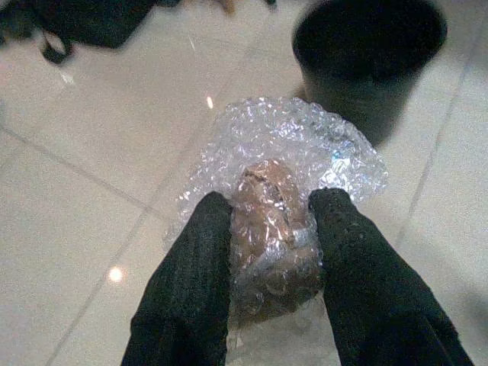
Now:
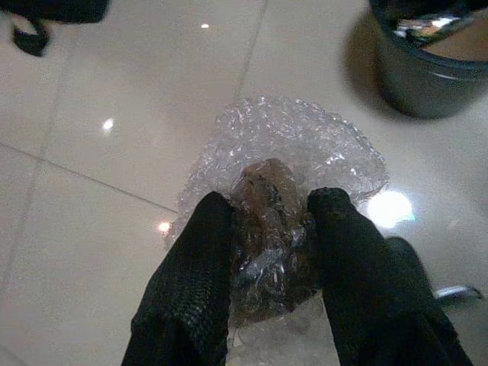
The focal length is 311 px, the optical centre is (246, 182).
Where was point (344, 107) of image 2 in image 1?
hidden
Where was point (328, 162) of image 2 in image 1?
moved
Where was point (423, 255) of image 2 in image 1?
hidden
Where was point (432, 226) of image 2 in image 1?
hidden
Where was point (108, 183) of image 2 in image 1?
[76, 163]
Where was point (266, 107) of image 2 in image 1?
moved
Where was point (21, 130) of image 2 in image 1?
[19, 112]
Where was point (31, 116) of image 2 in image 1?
[33, 103]
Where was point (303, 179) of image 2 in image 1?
moved
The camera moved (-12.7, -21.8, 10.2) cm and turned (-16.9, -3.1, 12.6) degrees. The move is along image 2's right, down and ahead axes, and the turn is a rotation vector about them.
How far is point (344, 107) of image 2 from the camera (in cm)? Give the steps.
In image 1: hidden, so can't triangulate
Estimated depth ≈ 61.5 cm
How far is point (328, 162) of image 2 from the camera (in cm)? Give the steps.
In image 1: it moved, so can't triangulate
Estimated depth ≈ 11.5 cm
